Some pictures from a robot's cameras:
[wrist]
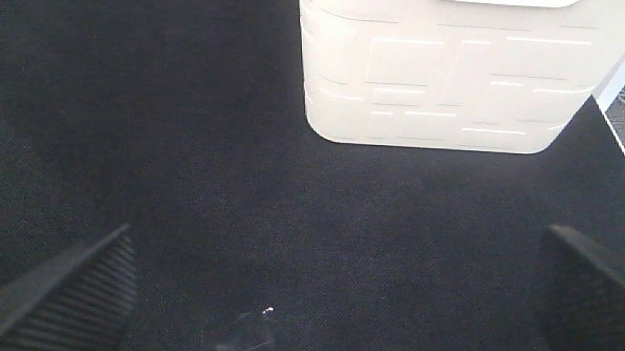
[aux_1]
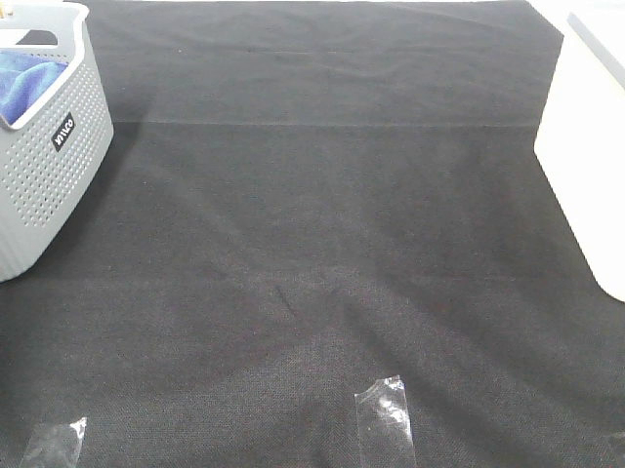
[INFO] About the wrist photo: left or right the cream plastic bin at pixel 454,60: right
